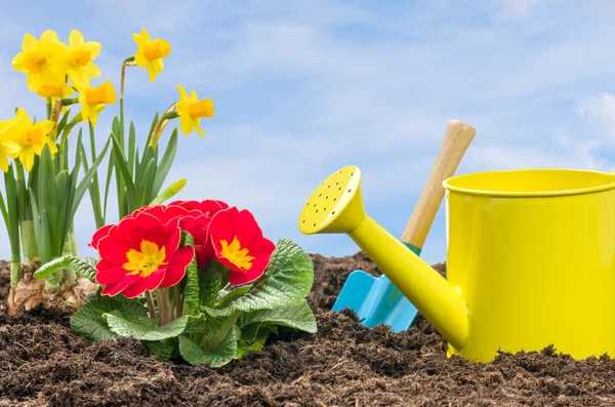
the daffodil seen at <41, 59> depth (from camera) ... 638 millimetres
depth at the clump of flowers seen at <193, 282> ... 576 millimetres
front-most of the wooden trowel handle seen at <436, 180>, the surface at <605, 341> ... The surface at <605, 341>
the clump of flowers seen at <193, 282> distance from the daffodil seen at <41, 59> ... 171 millimetres
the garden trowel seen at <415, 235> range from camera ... 717 millimetres
